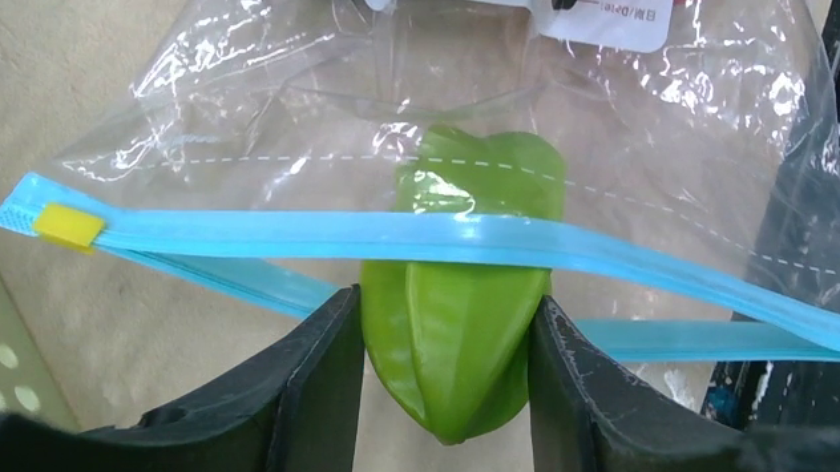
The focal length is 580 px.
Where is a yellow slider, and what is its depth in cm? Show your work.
Position in the image: (71, 228)
Endpoints: (37, 216), (96, 236)
Span in pixels = √((96 - 37)² + (236 - 216)²) = 62 px
True span ≈ 1.6 cm
Distance = focal length × true span / span in pixels = 580 × 1.6 / 62 = 15.0 cm
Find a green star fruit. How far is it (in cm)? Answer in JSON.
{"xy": [459, 354], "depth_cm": 12.2}
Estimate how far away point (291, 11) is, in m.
0.23
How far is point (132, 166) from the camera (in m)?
0.20
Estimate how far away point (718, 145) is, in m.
0.24
